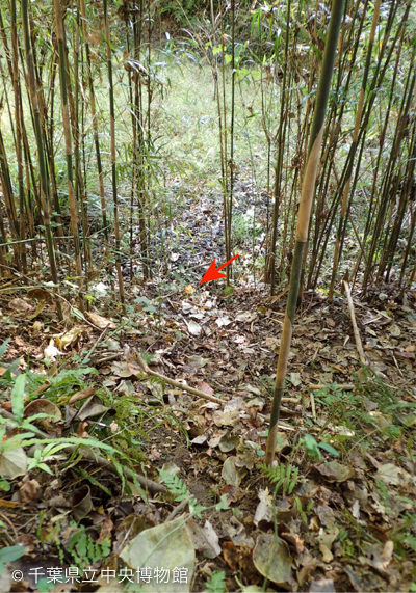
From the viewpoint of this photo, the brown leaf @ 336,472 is 4.0 feet away.
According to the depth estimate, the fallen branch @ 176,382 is 5.3 feet from the camera.
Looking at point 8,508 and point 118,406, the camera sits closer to point 8,508.
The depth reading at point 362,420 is 4.6 feet.
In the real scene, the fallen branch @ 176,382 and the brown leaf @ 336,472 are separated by 2.0 feet, point to point.
